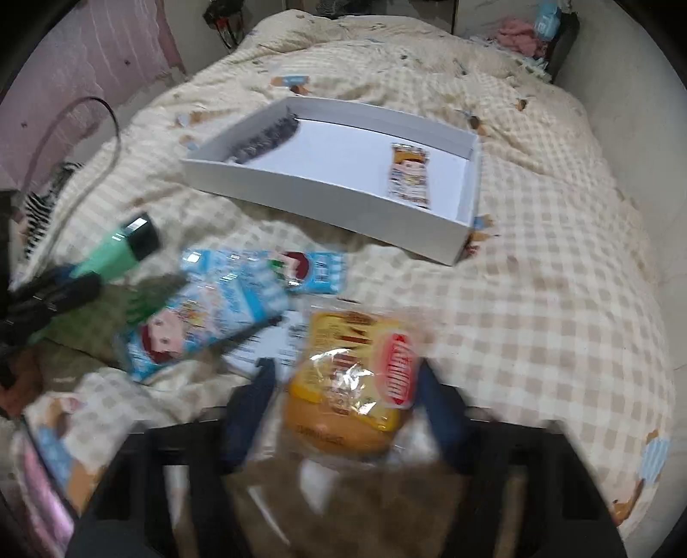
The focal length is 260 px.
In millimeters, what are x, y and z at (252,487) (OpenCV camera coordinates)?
(-45, 93, 96)

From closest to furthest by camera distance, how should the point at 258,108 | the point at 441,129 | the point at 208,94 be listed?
the point at 441,129
the point at 258,108
the point at 208,94

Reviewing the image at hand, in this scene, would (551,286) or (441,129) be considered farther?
(441,129)

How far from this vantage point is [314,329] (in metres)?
0.107

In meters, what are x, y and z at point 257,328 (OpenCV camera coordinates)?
(-0.058, 0.023, 0.167)

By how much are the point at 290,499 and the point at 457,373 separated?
0.313 feet

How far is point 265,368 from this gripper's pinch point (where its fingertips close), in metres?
0.044

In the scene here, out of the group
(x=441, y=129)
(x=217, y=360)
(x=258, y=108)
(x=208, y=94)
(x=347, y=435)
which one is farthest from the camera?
(x=208, y=94)

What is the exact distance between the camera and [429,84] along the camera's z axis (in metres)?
0.269

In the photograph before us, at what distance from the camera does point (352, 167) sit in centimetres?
24.6

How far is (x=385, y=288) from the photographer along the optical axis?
0.164m

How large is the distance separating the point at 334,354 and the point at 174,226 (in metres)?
0.187

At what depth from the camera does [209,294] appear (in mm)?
152

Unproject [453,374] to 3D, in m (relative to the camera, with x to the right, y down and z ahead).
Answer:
(0.049, 0.037, 0.109)

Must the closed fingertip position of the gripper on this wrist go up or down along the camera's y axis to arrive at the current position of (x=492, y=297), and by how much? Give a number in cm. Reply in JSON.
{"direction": "up", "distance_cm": 3.4}

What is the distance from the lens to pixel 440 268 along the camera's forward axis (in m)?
0.172

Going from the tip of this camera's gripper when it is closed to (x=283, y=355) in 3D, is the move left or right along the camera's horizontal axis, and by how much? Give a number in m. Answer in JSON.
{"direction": "left", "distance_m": 0.038}

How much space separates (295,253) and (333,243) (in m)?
0.033

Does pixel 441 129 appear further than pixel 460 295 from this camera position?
Yes

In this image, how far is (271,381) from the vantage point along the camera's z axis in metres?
0.100

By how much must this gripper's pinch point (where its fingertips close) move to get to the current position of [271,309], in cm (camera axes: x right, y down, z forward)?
(-4.7, -2.7, 3.1)

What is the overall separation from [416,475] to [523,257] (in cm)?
12.7

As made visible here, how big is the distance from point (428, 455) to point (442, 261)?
0.411ft

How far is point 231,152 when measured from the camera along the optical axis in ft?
0.836

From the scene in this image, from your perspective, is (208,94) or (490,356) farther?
(208,94)

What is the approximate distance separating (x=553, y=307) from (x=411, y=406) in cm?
8.2

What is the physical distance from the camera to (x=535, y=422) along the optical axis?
0.073 metres
